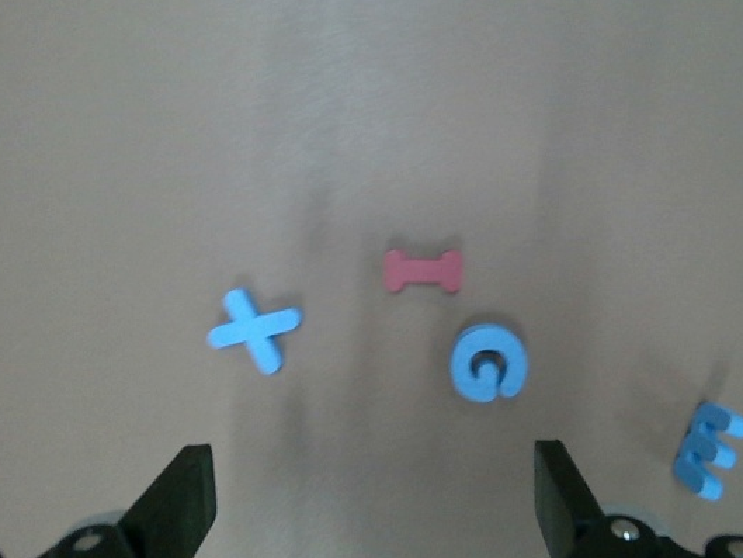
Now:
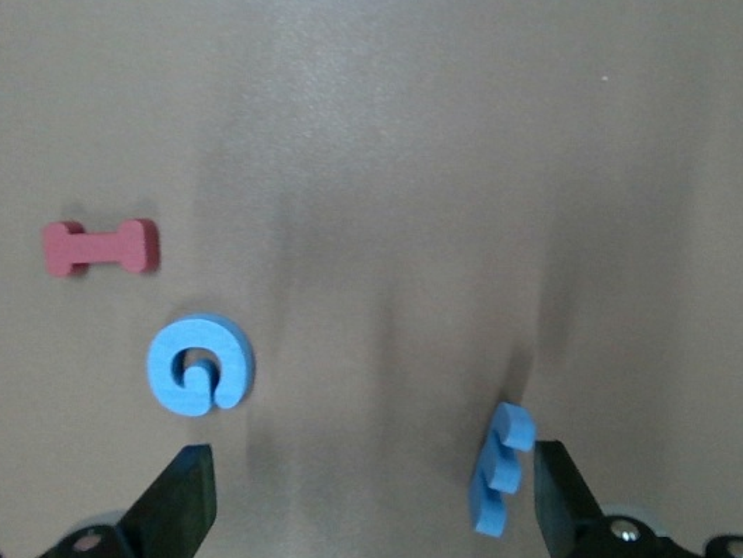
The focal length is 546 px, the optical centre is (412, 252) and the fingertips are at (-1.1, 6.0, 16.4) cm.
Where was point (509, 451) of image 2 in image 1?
[724, 439]
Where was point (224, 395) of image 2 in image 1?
[507, 387]
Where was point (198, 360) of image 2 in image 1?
[491, 359]
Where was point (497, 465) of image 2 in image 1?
[719, 449]
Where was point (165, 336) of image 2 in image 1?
[467, 340]
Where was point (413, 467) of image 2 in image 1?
[634, 449]
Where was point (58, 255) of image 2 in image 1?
[395, 274]
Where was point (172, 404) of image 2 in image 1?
[467, 392]
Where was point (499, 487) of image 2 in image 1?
[722, 464]
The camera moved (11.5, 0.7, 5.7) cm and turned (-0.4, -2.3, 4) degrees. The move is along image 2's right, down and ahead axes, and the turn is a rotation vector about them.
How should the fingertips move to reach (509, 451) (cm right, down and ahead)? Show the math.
Match in image 1: (724, 439)
Lens distortion: small
Without the rotation = (724, 439) rotated by (0.4, 2.3, -4) degrees = (766, 416)
Disparity in x = 766 - 509 = 257 px
Pixels from centre = 766 - 412 = 354 px
Depth = (focal length * move right - pixels from centre * move ahead) / disparity = (546 * 11.5 - 354 * 5.7) / 257 = (6279 - 2017.8) / 257 = 4261.2 / 257 = 16.6 cm
Right of the camera = (x - centre x) * depth / focal length = (509 - 412) * 16.6 / 546 = 2.9 cm
Down from the camera = (y - centre y) * depth / focal length = (451 - 252) * 16.6 / 546 = 6.1 cm
From the fingertips = (right, down, depth) - fingertips = (2.9, 6.1, 16.6) - (-1.1, 6.0, 16.4) = (4.0, 0.1, 0.2) cm
Is that point where the fingertips would close? maybe
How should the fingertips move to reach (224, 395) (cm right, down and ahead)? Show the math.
Match in image 1: (507, 387)
Lens distortion: small
Without the rotation = (507, 387) rotated by (0.4, 2.3, -4) degrees = (539, 376)
Disparity in x = 539 - 224 = 315 px
Pixels from centre = 539 - 412 = 127 px
Depth = (focal length * move right - pixels from centre * move ahead) / disparity = (546 * 11.5 - 127 * 5.7) / 315 = (6279 - 723.9) / 315 = 5555.1 / 315 = 17.6 cm
Right of the camera = (x - centre x) * depth / focal length = (224 - 412) * 17.6 / 546 = -6.1 cm
Down from the camera = (y - centre y) * depth / focal length = (395 - 252) * 17.6 / 546 = 4.6 cm
From the fingertips = (right, down, depth) - fingertips = (-6.1, 4.6, 17.6) - (-1.1, 6.0, 16.4) = (-5.0, -1.4, 1.2) cm
Is that point where the fingertips would close? no
